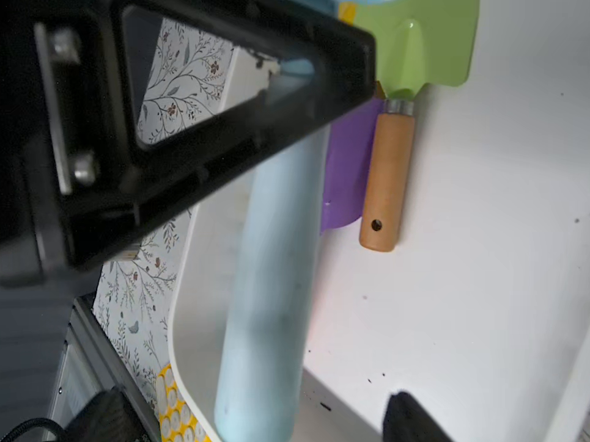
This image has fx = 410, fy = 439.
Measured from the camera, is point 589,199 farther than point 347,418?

no

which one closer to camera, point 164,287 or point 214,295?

point 214,295

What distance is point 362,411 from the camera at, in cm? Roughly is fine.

28

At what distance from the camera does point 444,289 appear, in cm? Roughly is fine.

25

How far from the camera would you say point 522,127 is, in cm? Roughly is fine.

23

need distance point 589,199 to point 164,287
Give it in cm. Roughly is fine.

39

